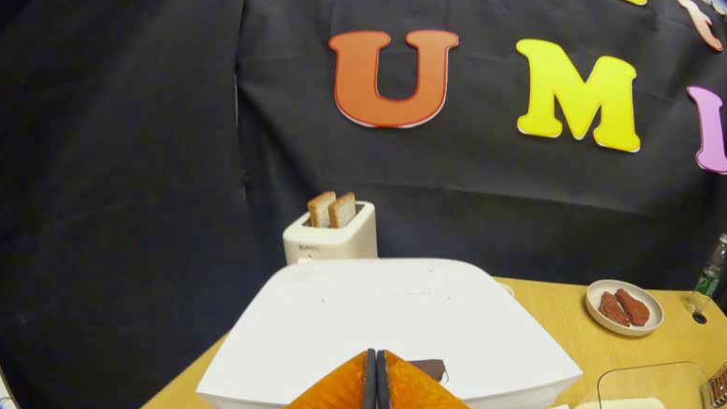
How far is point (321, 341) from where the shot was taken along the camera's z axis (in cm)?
17.9

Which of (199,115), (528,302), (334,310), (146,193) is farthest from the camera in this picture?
(199,115)

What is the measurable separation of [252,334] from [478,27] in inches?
29.70

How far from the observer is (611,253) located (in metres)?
0.553

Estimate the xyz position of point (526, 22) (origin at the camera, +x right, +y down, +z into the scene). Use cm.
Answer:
(36.2, -50.5, 50.4)

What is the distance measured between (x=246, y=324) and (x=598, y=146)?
0.747 m

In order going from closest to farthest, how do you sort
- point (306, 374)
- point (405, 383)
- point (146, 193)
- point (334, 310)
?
point (405, 383)
point (306, 374)
point (334, 310)
point (146, 193)

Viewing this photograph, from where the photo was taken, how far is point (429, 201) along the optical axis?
0.664 m

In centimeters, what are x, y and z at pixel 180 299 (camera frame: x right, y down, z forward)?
(-46.4, 25.1, 61.6)

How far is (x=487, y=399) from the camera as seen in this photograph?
0.387 ft

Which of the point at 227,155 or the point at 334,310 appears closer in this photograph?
the point at 334,310

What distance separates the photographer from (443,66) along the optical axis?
1.936 ft

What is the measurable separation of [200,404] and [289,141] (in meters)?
0.629

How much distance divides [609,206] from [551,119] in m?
0.274

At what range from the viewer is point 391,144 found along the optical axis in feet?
2.147

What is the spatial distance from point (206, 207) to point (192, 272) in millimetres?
185

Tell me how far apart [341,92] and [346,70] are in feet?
0.214

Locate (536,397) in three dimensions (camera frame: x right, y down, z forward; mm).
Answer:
(100, 126, 119)

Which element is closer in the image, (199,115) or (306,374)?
(306,374)

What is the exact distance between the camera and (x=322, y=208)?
487 millimetres

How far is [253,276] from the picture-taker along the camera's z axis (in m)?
0.786

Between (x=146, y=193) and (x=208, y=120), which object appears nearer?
(x=146, y=193)

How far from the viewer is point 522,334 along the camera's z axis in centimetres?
17.0
